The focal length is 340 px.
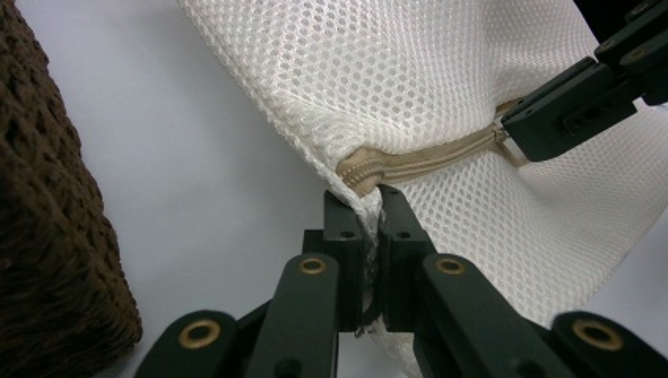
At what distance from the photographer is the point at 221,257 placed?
0.444 ft

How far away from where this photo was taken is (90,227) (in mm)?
96

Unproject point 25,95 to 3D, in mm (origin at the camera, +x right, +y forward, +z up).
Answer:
(-78, 86, 24)

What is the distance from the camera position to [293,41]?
12.0cm

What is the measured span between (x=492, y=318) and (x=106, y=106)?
184 mm

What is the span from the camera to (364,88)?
0.134 meters

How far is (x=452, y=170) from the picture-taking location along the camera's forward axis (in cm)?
16.7

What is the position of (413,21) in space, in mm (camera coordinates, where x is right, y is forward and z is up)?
(39, 166, 82)

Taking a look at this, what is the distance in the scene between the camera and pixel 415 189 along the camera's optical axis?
0.148 metres

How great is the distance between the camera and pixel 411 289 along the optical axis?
0.256ft

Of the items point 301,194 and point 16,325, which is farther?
point 301,194

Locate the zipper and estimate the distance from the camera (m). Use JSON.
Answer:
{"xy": [426, 159], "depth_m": 0.154}

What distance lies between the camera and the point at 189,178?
0.153m

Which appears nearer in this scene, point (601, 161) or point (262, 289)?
point (262, 289)

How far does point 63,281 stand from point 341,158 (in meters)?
0.070

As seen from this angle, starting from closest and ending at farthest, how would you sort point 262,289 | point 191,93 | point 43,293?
point 43,293 → point 262,289 → point 191,93

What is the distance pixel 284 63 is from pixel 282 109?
0.019m

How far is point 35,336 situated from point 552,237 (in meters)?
0.203
